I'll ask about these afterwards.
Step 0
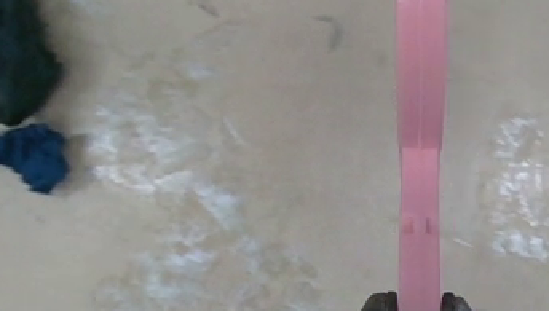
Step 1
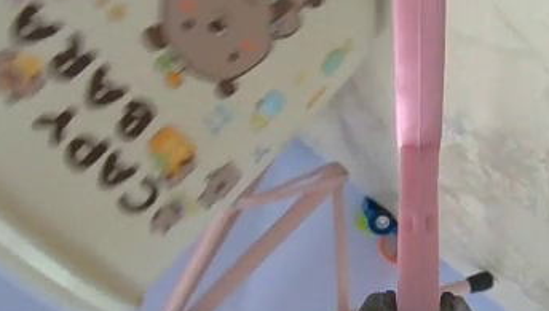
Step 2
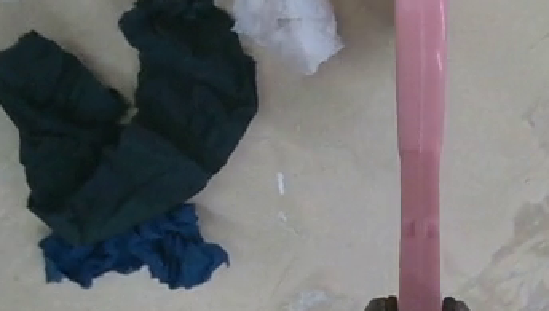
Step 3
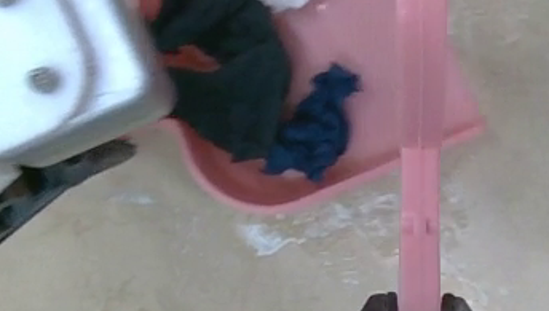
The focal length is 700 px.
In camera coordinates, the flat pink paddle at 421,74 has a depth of 132mm.
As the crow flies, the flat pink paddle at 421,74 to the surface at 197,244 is 248mm.
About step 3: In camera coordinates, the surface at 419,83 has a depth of 133mm.
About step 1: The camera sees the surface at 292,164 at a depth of 945mm.
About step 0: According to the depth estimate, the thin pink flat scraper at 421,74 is 131mm from the camera.
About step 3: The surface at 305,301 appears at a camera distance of 346mm.
